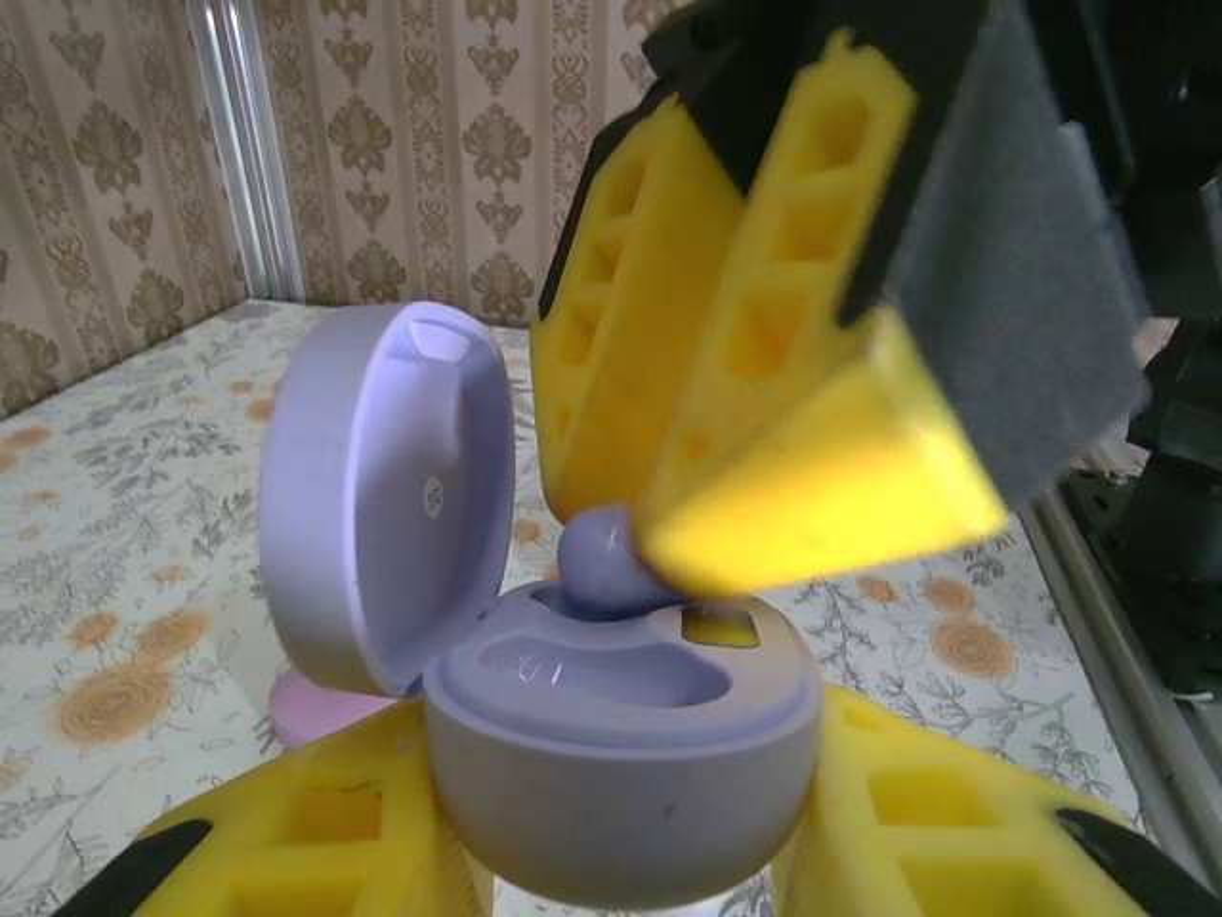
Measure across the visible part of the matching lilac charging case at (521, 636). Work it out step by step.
Real span ≈ 5.5 cm
Edges: (279, 400), (758, 866)
Span in pixels = √((758 − 279)² + (866 − 400)²) = 668 px
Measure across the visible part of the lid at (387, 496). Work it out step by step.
Real span ≈ 3.5 cm
Edges: (387, 306), (387, 694)
Span in pixels = 694 − 306 = 388 px
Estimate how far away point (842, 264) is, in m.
0.073
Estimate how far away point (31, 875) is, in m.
0.259
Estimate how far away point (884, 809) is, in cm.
6.8
